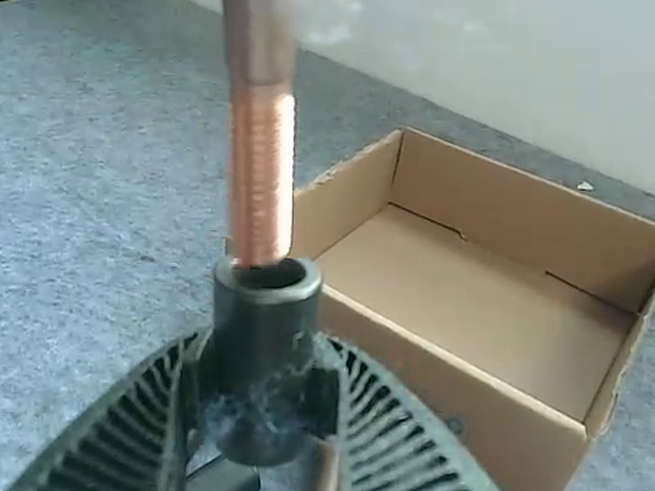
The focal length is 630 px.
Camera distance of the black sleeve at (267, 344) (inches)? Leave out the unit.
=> 4.1
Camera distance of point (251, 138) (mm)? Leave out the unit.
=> 96
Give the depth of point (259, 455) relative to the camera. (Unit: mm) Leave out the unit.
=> 114
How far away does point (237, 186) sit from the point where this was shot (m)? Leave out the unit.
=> 0.102
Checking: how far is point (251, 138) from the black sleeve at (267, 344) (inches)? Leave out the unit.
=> 1.3
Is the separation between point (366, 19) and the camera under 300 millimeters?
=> no
